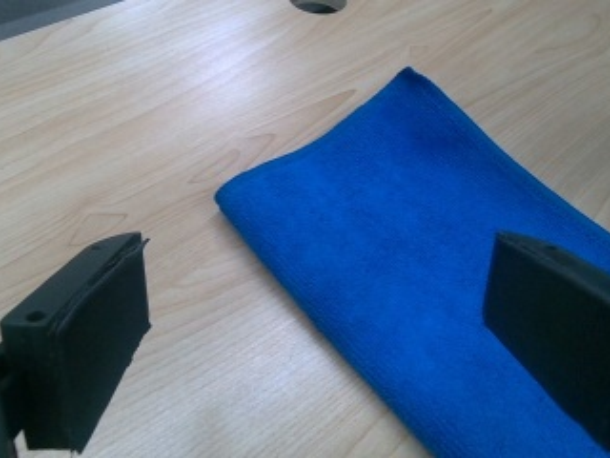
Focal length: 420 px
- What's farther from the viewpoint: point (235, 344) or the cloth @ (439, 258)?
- My answer is the cloth @ (439, 258).
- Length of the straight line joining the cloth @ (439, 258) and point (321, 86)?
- 14.5 cm or so.
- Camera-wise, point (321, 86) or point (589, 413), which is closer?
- Point (589, 413) is closer.
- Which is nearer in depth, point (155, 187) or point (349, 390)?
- point (349, 390)
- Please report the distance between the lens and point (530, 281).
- That's 8.6 cm.
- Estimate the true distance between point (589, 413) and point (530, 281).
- Estimated: 2.4 cm.
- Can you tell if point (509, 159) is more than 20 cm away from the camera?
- Yes.
